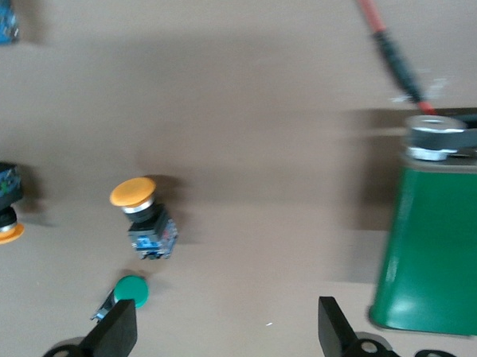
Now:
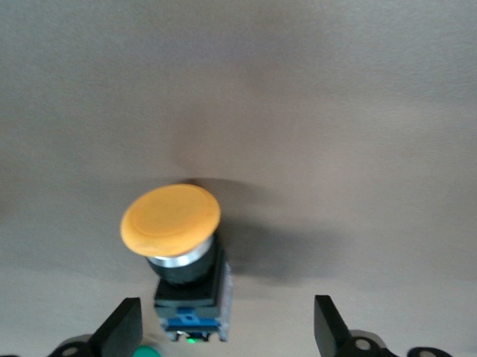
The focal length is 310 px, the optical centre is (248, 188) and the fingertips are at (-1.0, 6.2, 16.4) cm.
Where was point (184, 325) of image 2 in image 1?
[145, 247]
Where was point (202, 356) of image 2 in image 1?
[171, 285]
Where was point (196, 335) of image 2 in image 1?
[151, 253]
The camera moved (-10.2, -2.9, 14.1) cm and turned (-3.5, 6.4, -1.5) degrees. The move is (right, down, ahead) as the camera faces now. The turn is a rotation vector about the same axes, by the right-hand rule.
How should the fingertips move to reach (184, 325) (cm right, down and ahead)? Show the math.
In image 1: (145, 247)
Lens distortion: small
With the camera's turn undone = (145, 247) rotated by (3.5, -6.4, 1.5) degrees = (105, 227)
Parallax in y = 227 - 325 = -98 px
Pixels from centre = 227 - 188 = 39 px
Depth = (focal length × move down - pixels from centre × move ahead) / parallax = (310 × (-2.9) - 39 × 14.1) / (-98) = (-899 - 549.9) / (-98) = -1448.9 / (-98) = 14.8 cm
Right of the camera = (x - centre x) × depth / focal length = (184 - 248) × 14.8 / 310 = -3.1 cm
Down from the camera = (y - centre y) × depth / focal length = (325 - 188) × 14.8 / 310 = 6.5 cm
Offset = (right, down, depth) - fingertips = (-3.1, 6.5, 14.8) - (-1.0, 6.2, 16.4) = (-2.1, 0.3, -1.6) cm
Would closing now pinch that exact spot? maybe
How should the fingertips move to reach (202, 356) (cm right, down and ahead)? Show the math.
In image 1: (171, 285)
Lens distortion: small
With the camera's turn undone = (171, 285) rotated by (3.5, -6.4, 1.5) degrees = (132, 265)
Parallax in y = 265 - 356 = -91 px
Pixels from centre = 265 - 188 = 77 px
Depth = (focal length × move down - pixels from centre × move ahead) / parallax = (310 × (-2.9) - 77 × 14.1) / (-91) = (-899 - 1085.7) / (-91) = -1984.7 / (-91) = 21.8 cm
Right of the camera ≈ -3.3 cm
Down from the camera ≈ 12.0 cm
Offset = (right, down, depth) - fingertips = (-3.3, 12.0, 21.8) - (-1.0, 6.2, 16.4) = (-2.3, 5.8, 5.4) cm
Would closing now pinch that exact spot? no
